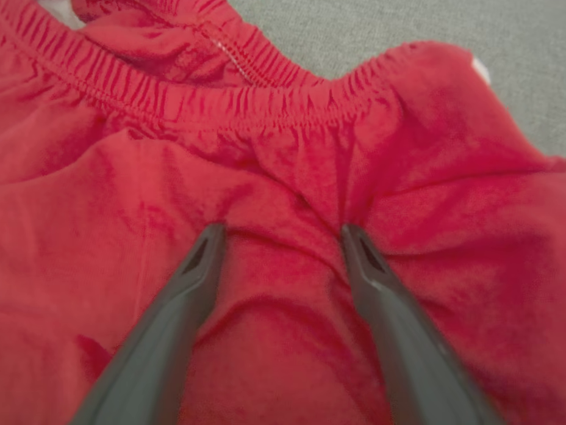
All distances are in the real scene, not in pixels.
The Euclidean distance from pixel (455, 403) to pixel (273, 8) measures 0.17 meters.
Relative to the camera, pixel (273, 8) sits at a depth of 0.14 meters.
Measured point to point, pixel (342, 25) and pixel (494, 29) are 0.07 meters apart.
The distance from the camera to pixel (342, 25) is 0.14 meters.
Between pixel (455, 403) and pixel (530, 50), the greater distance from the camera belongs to pixel (530, 50).
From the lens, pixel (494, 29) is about 0.14 meters away.
